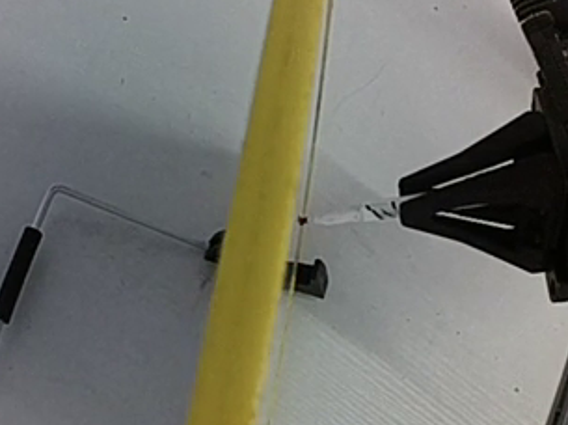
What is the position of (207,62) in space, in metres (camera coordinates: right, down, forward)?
(-0.053, -0.106, 0.438)

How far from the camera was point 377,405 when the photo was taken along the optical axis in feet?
1.199

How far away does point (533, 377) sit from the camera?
416 mm

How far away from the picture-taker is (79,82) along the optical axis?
391 mm

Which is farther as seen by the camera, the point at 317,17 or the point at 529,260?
the point at 529,260

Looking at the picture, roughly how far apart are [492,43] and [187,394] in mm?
441

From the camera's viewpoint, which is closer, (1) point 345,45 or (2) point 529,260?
(2) point 529,260

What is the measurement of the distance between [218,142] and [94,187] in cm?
9.0

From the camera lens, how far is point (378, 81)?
19.42 inches

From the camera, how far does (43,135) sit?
1.198 ft

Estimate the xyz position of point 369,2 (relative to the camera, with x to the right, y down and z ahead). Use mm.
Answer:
(78, -184, 538)

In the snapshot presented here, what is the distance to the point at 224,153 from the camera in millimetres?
408

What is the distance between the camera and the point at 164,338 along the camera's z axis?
1.105ft

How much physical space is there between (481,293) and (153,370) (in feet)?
0.771

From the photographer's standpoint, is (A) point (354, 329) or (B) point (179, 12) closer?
(A) point (354, 329)

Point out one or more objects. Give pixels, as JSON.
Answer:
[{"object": "wire stand", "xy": [19, 297]}]

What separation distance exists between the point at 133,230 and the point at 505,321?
0.865ft

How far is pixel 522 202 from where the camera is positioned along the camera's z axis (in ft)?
0.907
